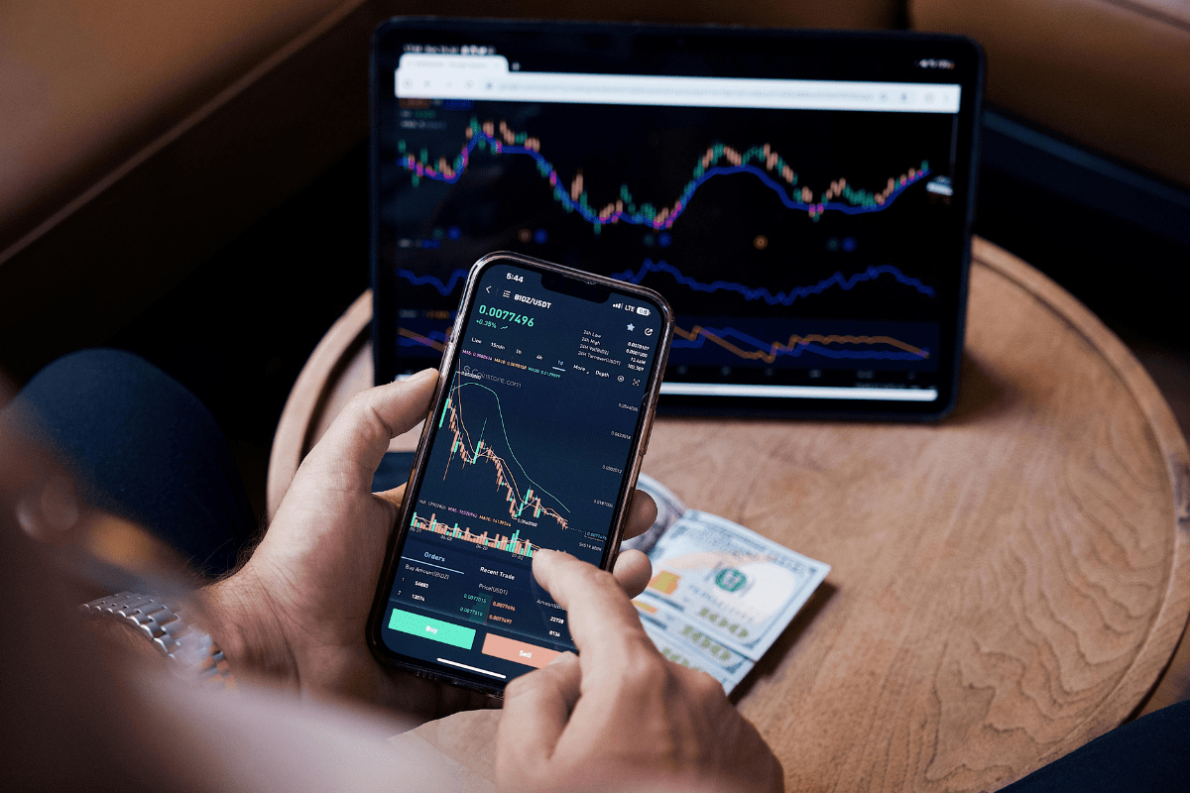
What's the distance to the watch bracelet from the camera position?
Answer:
34.1 cm.
So is the smartphone further from the camera than 80 cm, would you say? (yes/no)
Answer:
No.
Looking at this photo, what's the depth of the spot at (814, 204)?
Answer:
45.6 cm.
How far does the watch bracelet at pixel (167, 633) sit from the spot at (125, 116)?
Answer:
36.2 cm.
Guess how far the spot at (664, 118) is from the lens.
Answer:
44.9 cm.
please estimate depth for the tablet
Answer:
45.7 cm.
What depth does the camera see the spot at (125, 116) at?
Answer:
59.5 cm.
How far is the spot at (103, 311) from me, looking through this camera?
Answer:
63.4 cm.
